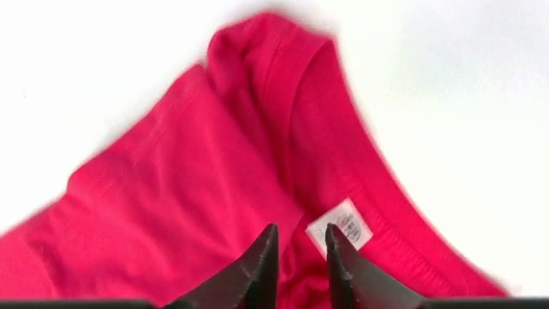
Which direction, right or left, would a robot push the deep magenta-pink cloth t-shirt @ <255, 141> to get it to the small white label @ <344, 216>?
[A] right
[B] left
A
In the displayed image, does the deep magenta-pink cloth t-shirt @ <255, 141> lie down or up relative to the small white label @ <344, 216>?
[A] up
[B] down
A
